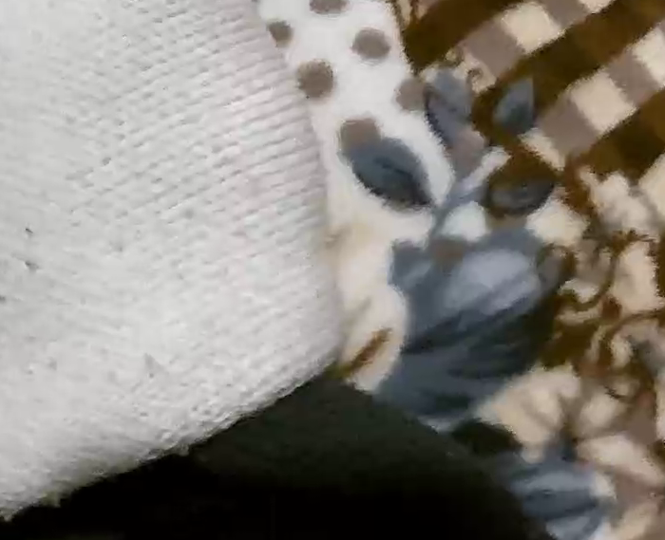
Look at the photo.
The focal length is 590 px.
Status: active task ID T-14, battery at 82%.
**I'd like the distance from the camera to point (321,478).**
107 mm.

**how far point (211,440) from the point at (87,199)**
55 mm.

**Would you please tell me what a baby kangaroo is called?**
A joey

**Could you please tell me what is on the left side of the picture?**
White ribbed, knit-like fabric

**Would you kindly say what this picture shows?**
It is a close-up of a white textured fabric and a dark area lying against a colorful patterned fabric.

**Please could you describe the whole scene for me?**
A white, ribbed fabric fills much of the left side, with a very dark, cloth-like area along the bottom. Behind them on the right is a patterned surface with blue-grey flowers and leaves, grey-brown dots on white, and brown and cream checks.

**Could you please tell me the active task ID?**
The active task ID is T-14.

**Find out if the point at (87,199) is farther than 170 mm from the camera
Return a boolean.**
False

